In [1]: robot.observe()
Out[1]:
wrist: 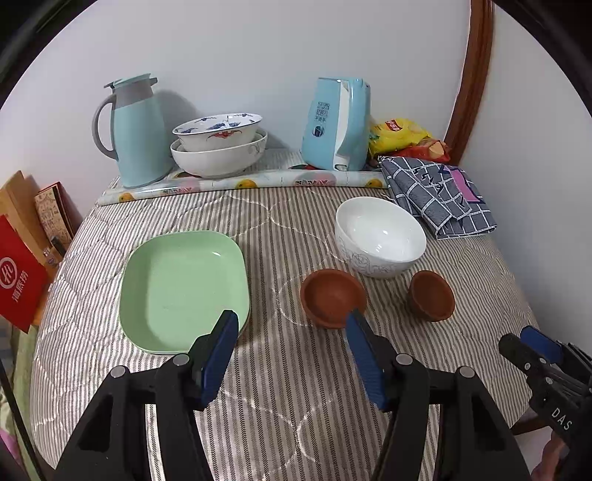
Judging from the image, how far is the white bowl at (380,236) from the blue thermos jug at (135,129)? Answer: around 478 mm
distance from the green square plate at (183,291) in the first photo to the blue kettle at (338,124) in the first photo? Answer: around 374 mm
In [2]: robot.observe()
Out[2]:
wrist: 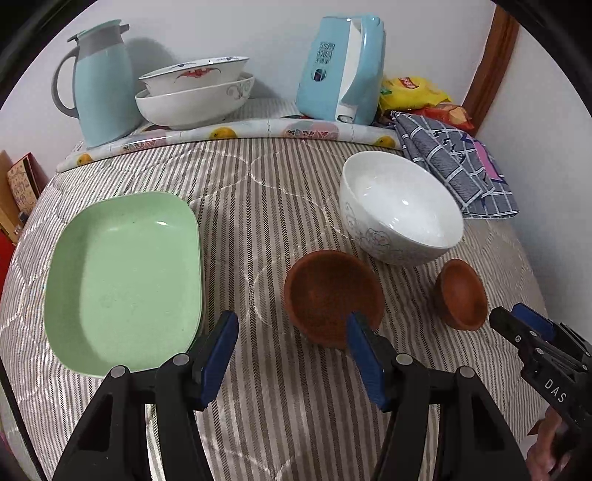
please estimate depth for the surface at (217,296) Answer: around 168 mm
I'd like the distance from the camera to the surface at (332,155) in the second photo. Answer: around 286 mm
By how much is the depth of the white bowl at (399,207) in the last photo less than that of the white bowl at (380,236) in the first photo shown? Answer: 91 mm
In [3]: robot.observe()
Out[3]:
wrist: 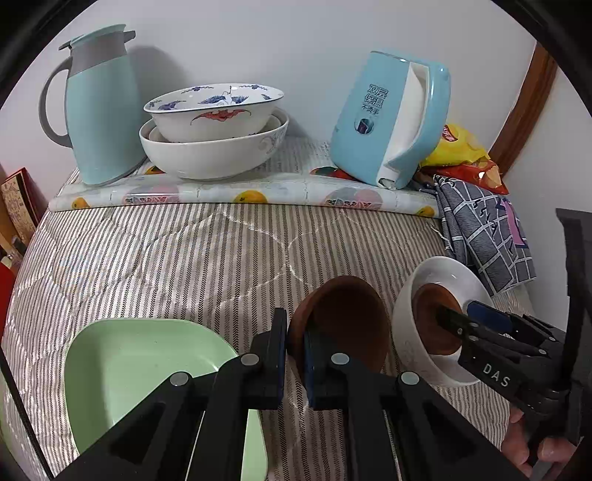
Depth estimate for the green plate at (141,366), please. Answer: around 128 mm
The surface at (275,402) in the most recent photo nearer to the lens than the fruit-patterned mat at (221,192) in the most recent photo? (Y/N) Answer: Y
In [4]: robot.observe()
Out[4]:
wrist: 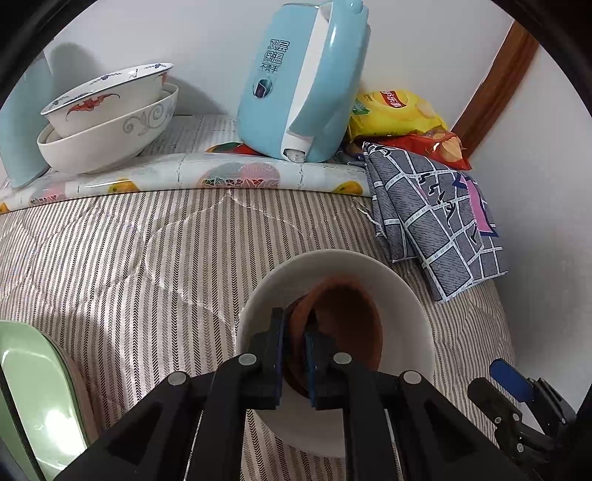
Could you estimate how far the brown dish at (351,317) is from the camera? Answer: around 132 mm
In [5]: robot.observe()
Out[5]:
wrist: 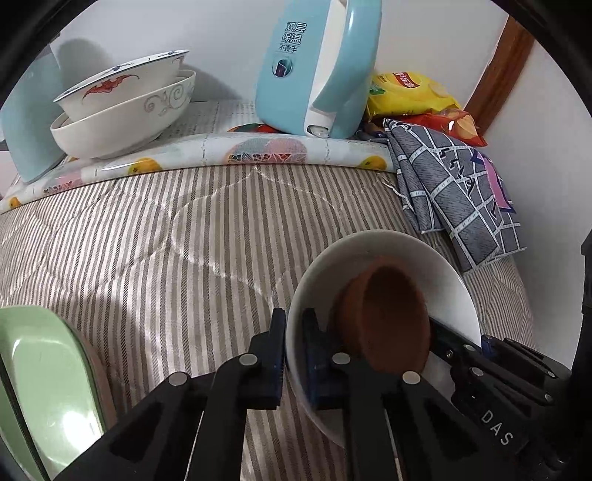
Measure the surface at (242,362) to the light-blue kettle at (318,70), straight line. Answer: around 247 mm
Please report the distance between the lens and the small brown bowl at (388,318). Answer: around 123 mm
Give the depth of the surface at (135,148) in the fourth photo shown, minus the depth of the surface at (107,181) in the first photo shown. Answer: -293 mm
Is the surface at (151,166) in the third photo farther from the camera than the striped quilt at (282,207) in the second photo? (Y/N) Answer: Y
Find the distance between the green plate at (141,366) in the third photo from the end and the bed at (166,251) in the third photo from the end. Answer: around 118 mm
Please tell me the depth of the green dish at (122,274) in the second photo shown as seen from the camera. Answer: around 149 mm
